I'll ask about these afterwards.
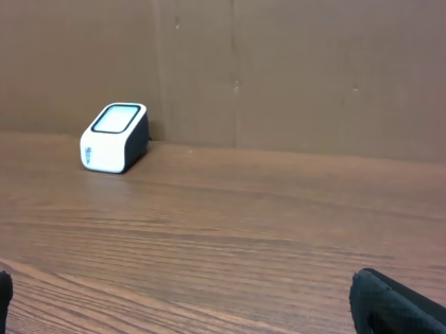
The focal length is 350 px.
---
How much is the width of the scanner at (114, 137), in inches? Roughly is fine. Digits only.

5

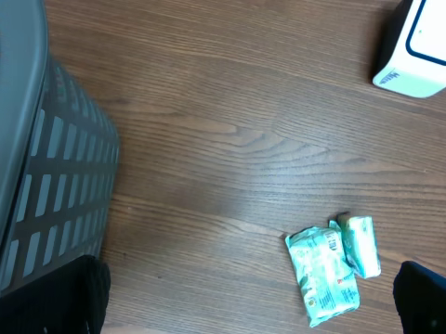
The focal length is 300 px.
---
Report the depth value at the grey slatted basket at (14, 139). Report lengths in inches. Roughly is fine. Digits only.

5

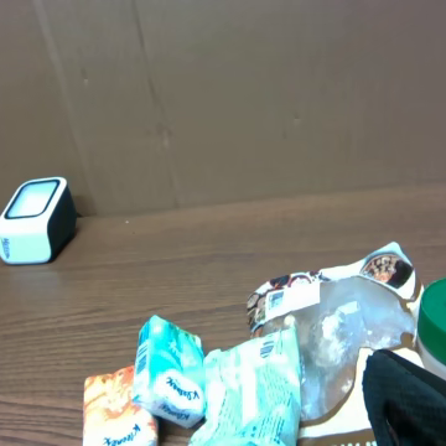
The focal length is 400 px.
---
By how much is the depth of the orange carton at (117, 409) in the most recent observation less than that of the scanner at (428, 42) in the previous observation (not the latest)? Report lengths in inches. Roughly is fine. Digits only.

3

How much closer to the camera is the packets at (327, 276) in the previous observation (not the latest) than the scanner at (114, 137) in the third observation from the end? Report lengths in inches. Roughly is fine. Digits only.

8

